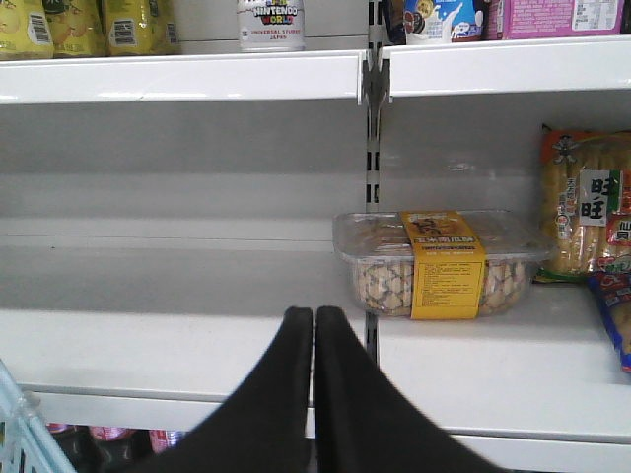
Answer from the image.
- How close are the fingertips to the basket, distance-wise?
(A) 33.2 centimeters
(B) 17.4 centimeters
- (A) 33.2 centimeters
